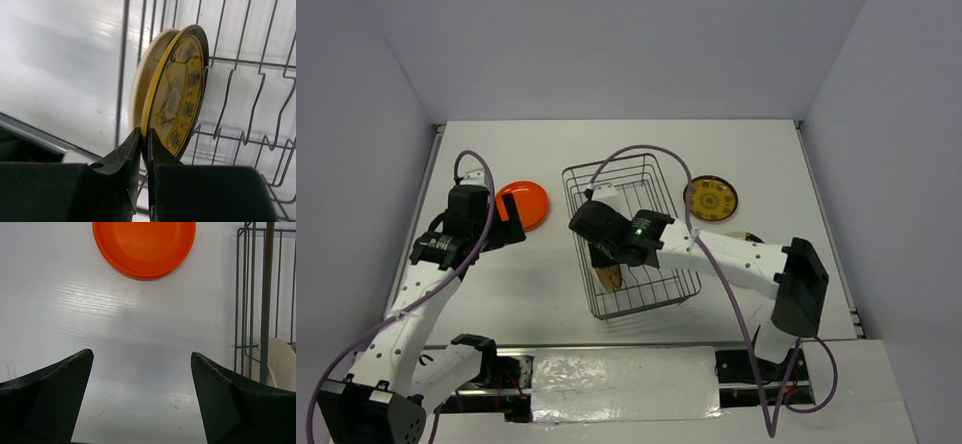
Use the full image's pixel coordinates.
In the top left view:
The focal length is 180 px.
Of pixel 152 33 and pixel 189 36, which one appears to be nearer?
pixel 189 36

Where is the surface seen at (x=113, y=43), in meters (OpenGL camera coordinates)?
(-0.062, 0.106, -0.289)

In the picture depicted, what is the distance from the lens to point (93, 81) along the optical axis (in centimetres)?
31.0

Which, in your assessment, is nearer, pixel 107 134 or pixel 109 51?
pixel 109 51

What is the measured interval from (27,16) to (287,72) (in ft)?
1.38

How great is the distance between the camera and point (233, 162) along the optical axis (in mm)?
291

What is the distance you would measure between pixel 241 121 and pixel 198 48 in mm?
142

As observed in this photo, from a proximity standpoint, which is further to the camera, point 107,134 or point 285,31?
point 107,134

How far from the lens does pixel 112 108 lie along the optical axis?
314 mm

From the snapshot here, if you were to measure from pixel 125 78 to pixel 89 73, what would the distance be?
65mm

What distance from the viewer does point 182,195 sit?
0.03 metres

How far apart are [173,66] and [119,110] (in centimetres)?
16.3

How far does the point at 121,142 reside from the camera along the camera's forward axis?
326 mm

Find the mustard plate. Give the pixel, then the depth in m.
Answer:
(177, 92), 0.199 m

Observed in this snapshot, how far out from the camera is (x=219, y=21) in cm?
25.3

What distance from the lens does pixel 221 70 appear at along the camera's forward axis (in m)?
0.27

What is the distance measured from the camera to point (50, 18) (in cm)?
30.1

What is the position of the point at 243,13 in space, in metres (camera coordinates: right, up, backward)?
(0.124, 0.132, -0.245)
